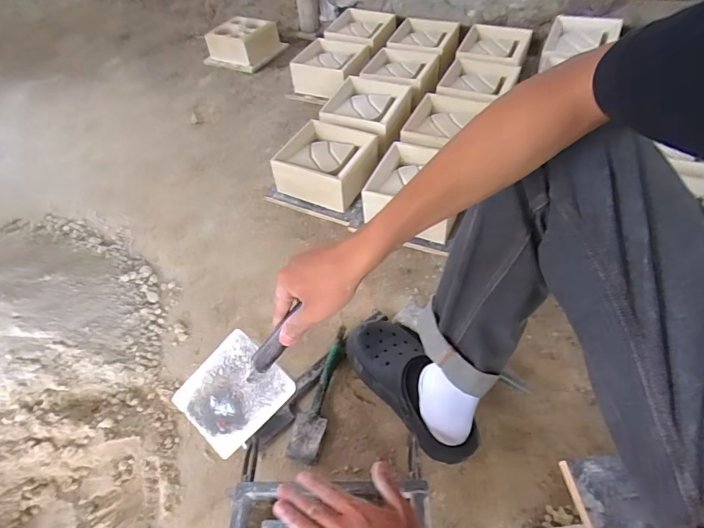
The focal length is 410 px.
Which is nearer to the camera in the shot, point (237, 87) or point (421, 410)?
point (421, 410)

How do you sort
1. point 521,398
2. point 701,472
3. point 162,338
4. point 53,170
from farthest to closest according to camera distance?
point 53,170 → point 162,338 → point 521,398 → point 701,472

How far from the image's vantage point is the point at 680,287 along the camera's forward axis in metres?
0.374

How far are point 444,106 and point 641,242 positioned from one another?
88.4cm

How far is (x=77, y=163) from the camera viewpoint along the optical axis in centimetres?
117.1

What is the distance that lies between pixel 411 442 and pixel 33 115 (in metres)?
1.568

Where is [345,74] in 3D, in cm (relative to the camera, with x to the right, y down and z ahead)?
(-2.1, -58.7, 126.6)

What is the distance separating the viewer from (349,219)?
1.013 meters

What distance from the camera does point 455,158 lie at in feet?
1.207

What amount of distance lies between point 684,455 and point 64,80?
2.005 metres

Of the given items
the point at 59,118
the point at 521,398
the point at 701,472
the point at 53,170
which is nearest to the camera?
the point at 701,472

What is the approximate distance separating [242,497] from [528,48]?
1617 millimetres

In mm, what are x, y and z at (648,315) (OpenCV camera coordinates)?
(271, 47, 375)

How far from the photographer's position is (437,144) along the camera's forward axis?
3.394ft

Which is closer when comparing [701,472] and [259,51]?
[701,472]

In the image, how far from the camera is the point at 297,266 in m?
0.407

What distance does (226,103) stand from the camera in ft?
4.500

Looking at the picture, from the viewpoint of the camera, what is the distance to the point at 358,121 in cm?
109.8

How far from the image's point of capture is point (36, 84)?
1.539 metres

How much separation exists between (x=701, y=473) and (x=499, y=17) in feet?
5.629

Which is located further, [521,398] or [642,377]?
[521,398]

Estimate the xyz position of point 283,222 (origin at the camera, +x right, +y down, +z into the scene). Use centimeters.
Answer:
(-17.1, -10.4, 102.7)

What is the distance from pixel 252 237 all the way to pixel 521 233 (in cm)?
68.5
